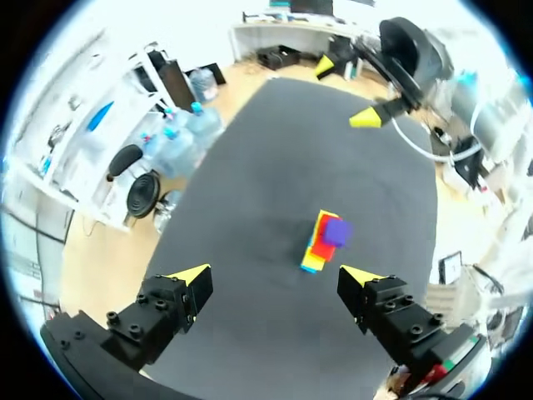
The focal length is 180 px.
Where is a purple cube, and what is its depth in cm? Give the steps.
Pixel: (337, 233)
Edges: (333, 245), (341, 220)
Apparent span = √((341 - 333)² + (245 - 220)²) = 26 px
True span ≈ 3.4 cm
Distance from the camera = focal length · true span / apparent span = 180 · 3.4 / 26 = 23.5 cm
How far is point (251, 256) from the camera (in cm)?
35.1
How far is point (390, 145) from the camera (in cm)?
43.2
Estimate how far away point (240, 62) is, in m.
1.972
